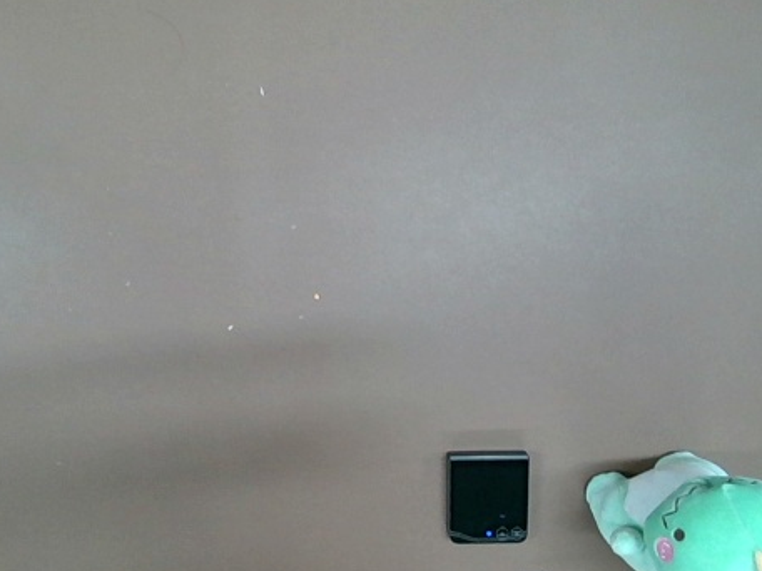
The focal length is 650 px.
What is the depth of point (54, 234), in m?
0.562
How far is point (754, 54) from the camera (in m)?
0.525
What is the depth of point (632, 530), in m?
0.493
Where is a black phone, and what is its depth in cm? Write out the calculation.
Location: (487, 480)
Edge pixels: (487, 451), (487, 543)
Size in the image = 543 - 451 = 92 px
True size ≈ 8.6 cm
Distance = focal length * true size / size in the image = 650 * 8.6 / 92 = 60.8 cm
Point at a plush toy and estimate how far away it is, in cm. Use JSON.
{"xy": [712, 535], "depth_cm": 41.3}
